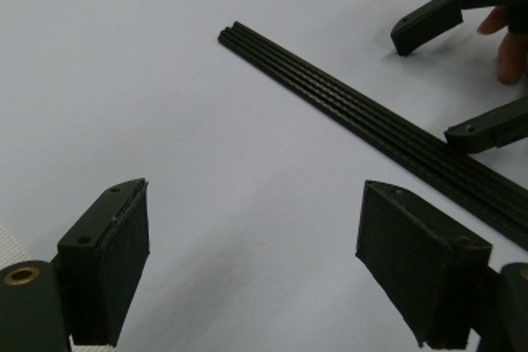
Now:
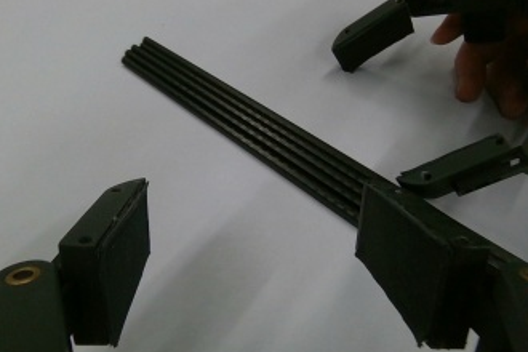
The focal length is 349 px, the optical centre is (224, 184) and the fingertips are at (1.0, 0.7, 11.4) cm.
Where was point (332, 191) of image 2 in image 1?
[389, 142]
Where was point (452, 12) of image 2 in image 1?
[498, 4]
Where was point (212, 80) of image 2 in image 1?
[290, 56]
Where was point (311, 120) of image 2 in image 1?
[371, 91]
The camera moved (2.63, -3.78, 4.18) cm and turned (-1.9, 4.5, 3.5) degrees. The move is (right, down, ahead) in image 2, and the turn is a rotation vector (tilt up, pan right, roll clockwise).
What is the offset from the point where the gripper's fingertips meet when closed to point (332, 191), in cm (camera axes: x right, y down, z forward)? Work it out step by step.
Match in image 1: (389, 142)
Lens distortion: small
Corrected for the turn = (389, 142) rotated by (1.9, -4.5, -3.5) degrees = (354, 123)
Shift in y = 123 - 191 = -68 px
Pixels from centre = 123 - 184 = -61 px
Depth = (focal length · move down - pixels from centre · move ahead) / shift = (349 · (-3.78) - (-61) · 4.18) / (-68) = (-1319.22 - (-254.98)) / (-68) = -1064.24 / (-68) = 15.7 cm
Right of the camera = (x - centre x) · depth / focal length = (332 - 224) · 15.7 / 349 = 4.9 cm
Down from the camera = (y - centre y) · depth / focal length = (191 - 184) · 15.7 / 349 = 0.3 cm
Offset = (right, down, depth) - fingertips = (4.9, 0.3, 15.7) - (1.0, 0.7, 11.4) = (3.9, -0.4, 4.3) cm
Between the fingers? no
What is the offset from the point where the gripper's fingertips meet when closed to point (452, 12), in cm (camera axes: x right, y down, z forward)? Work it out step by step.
Match in image 1: (498, 4)
Lens distortion: small
Corrected for the turn = (498, 4) rotated by (1.9, -4.5, -3.5) degrees = (449, -16)
Shift in y = -16 - 12 = -28 px
Pixels from centre = -16 - 184 = -200 px
Depth = (focal length · move down - pixels from centre · move ahead) / shift = (349 · (-3.78) - (-200) · 4.18) / (-28) = (-1319.22 - (-836)) / (-28) = -483.22 / (-28) = 17.3 cm
Right of the camera ≈ 11.4 cm
Down from the camera ≈ -8.7 cm
Offset = (right, down, depth) - fingertips = (11.4, -8.7, 17.3) - (1.0, 0.7, 11.4) = (10.4, -9.4, 5.9) cm
Between the fingers? no
